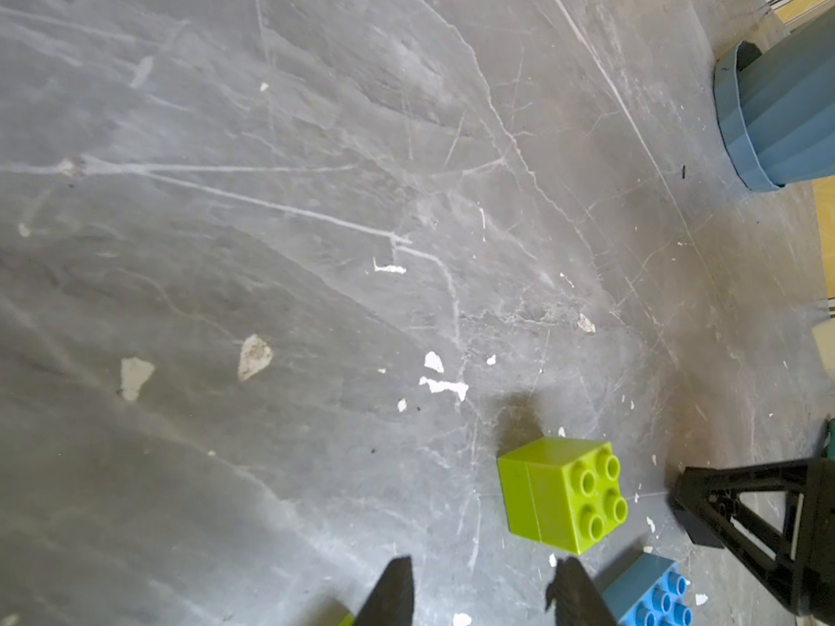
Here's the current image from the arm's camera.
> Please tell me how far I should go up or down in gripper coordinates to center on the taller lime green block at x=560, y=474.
down 29 millimetres
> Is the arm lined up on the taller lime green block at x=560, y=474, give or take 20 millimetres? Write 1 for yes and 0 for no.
0
